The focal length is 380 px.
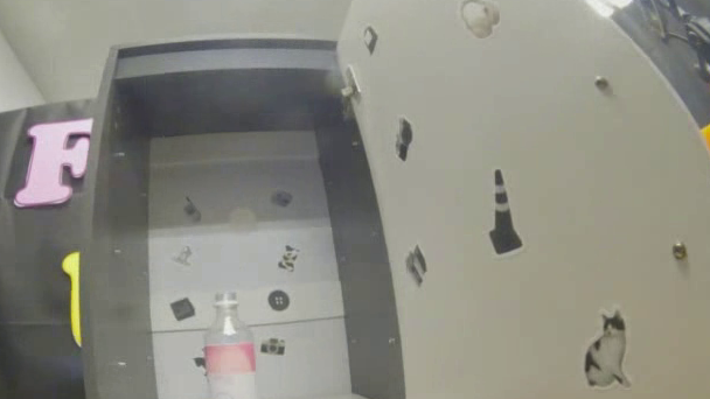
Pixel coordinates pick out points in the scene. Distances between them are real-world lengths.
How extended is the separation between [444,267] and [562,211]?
154mm

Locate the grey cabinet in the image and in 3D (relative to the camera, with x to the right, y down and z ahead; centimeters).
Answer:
(131, 300), at (-33.6, 17.0, 47.2)

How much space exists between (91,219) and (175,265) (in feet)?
1.079

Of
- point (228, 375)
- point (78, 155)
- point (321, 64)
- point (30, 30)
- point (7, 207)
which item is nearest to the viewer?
point (228, 375)

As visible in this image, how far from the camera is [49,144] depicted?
0.863 meters

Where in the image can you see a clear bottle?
(232, 370)

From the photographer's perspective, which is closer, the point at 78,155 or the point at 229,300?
the point at 229,300

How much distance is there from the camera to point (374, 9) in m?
0.449

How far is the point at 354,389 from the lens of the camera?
62.5 cm

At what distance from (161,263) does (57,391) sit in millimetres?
478

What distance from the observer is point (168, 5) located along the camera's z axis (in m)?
1.868

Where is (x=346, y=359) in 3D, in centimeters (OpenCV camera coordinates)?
(-0.4, 34.8, 66.1)

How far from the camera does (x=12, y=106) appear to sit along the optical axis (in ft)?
5.333

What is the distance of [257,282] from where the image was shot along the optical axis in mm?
681

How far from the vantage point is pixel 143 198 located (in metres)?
0.633

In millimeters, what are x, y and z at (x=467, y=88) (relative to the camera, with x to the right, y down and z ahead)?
(104, -112, 308)

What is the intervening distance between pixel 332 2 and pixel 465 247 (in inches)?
96.18

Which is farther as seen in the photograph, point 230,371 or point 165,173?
point 165,173

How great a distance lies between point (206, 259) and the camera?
672 mm
